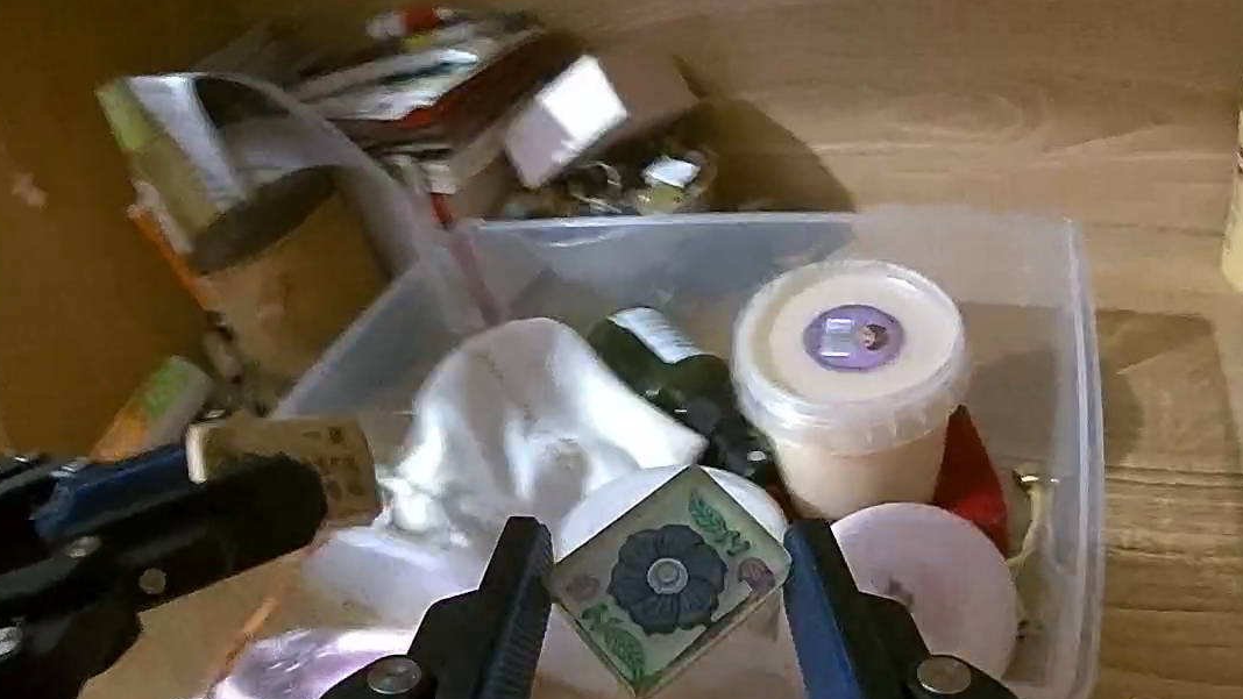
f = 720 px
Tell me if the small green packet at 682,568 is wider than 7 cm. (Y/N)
N.
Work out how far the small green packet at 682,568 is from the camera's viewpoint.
Roughly 11.1 cm.
